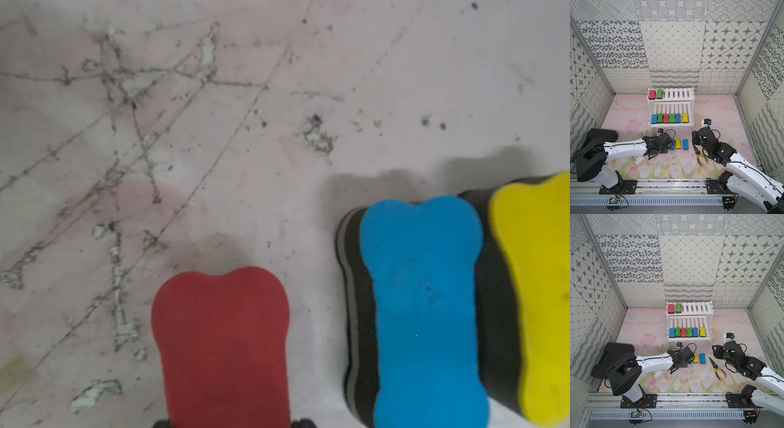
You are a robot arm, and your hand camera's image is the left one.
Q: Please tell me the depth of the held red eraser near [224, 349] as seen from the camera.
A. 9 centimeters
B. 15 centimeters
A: A
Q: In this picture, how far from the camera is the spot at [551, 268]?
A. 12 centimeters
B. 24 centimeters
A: A
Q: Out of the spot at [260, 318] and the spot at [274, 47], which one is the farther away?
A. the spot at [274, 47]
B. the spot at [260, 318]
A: A
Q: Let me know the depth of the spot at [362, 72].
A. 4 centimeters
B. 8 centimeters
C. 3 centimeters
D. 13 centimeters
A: D
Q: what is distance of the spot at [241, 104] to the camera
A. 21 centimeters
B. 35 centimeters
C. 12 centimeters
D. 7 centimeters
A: C
